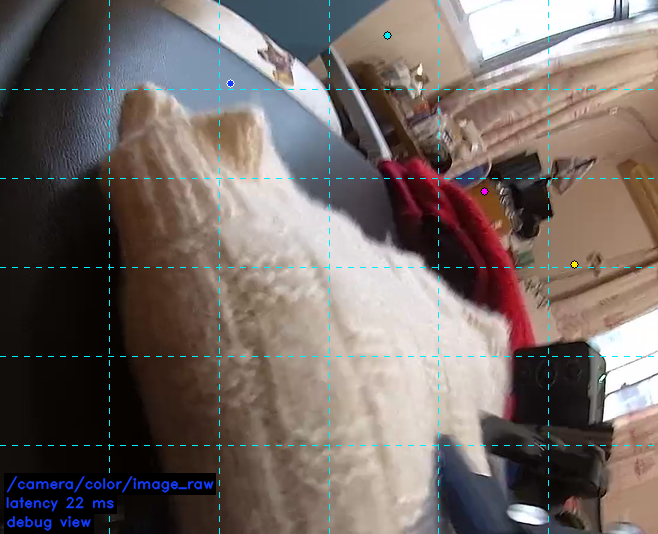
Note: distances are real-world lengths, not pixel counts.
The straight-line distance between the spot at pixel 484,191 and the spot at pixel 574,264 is one hundred eighteen centimetres.
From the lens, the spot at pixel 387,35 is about one hundred nineteen centimetres away.
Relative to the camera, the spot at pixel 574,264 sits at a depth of two hundred fifty-seven centimetres.
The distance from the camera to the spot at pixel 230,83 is twenty-nine centimetres.
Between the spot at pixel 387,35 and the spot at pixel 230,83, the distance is one hundred nineteen centimetres.
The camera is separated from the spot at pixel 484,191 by two hundred fifteen centimetres.
